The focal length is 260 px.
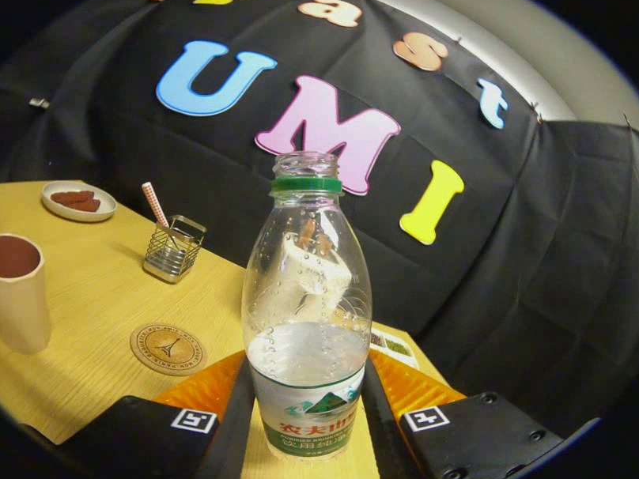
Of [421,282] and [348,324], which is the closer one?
[348,324]

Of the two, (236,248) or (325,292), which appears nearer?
(325,292)

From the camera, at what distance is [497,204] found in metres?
0.817

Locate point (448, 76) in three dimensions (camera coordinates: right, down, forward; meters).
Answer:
(0.494, -0.708, 0.694)

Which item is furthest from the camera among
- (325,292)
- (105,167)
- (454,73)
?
(454,73)

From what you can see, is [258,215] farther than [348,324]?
Yes

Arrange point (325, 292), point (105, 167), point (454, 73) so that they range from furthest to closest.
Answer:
point (454, 73), point (105, 167), point (325, 292)

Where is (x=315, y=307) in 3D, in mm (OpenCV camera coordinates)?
(-1, 29, 95)

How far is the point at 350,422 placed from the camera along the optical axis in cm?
10.7

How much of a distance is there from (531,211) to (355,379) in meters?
1.094

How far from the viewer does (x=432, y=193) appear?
2.480 feet

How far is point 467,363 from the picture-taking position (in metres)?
0.765

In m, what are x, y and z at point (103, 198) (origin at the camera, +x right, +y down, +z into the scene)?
(-0.549, -0.124, 0.484)

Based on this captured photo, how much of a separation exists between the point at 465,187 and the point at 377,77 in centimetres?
51.2

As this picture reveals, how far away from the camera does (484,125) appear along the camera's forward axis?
0.752 metres

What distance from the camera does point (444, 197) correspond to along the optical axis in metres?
0.766

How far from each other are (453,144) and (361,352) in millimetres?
885

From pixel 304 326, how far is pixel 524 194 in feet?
3.706

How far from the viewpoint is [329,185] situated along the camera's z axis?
103mm

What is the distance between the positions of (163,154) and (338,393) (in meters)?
0.752

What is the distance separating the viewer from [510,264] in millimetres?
784

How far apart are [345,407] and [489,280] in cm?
94.1

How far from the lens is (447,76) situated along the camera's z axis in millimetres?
693
